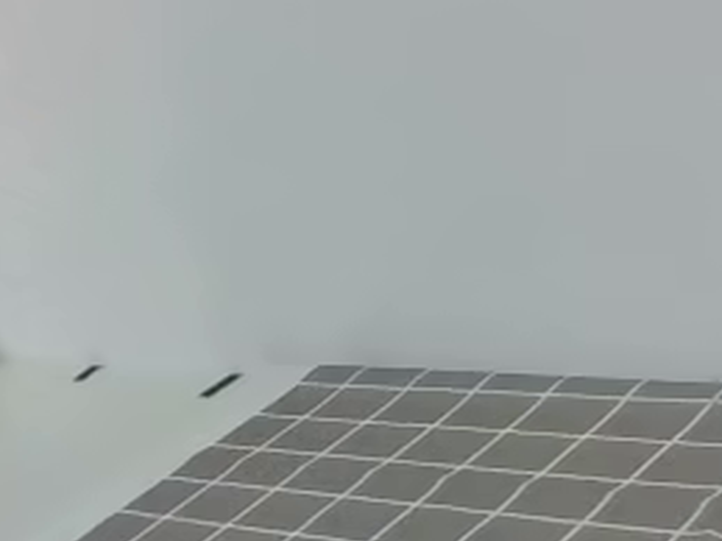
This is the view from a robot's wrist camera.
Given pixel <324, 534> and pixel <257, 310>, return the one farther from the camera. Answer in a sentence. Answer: In terms of distance to the camera, between pixel <324, 534> and pixel <257, 310> the larger belongs to pixel <257, 310>.
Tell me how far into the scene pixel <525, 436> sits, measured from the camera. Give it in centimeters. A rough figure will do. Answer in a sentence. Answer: Seen from the camera, pixel <525, 436> lies at a depth of 86 cm.
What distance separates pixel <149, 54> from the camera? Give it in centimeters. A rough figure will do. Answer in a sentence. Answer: Pixel <149, 54> has a depth from the camera of 103 cm.
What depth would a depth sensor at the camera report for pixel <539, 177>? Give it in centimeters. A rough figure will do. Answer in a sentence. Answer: The range from the camera to pixel <539, 177> is 88 cm.
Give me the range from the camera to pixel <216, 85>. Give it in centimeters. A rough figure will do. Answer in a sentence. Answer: From where the picture was taken, pixel <216, 85> is about 100 cm away.
